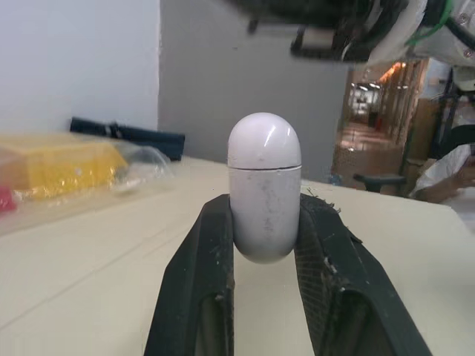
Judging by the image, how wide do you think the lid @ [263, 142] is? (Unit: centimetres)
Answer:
2.0 centimetres.
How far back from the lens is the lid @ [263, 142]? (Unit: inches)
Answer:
3.0 inches.
